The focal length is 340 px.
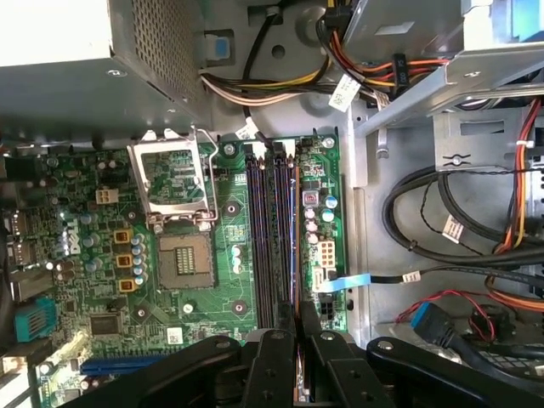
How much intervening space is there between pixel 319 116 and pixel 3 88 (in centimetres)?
18.9

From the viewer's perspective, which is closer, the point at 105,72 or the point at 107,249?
the point at 105,72

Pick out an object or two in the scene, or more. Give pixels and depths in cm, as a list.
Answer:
- processor socket (183, 256): 25.2 cm

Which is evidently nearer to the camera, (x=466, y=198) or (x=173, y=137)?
(x=173, y=137)

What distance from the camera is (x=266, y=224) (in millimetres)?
245

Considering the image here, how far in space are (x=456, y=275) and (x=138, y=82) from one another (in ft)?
0.841

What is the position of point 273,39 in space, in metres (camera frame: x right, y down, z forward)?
(0.001, -0.125, 0.249)

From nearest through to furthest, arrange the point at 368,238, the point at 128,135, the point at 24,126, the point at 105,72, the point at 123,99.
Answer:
the point at 105,72, the point at 123,99, the point at 24,126, the point at 128,135, the point at 368,238

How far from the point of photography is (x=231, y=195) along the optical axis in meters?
0.249

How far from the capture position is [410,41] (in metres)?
0.202

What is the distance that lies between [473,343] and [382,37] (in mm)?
196

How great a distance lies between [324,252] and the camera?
241 mm

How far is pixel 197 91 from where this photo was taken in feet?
0.707

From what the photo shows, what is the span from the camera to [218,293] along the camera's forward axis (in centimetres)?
25.5

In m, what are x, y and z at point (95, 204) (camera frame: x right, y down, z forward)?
(-0.131, -0.002, 0.247)

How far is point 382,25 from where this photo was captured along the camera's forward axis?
0.587 feet

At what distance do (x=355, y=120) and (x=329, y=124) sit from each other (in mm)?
20

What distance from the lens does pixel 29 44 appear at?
102mm
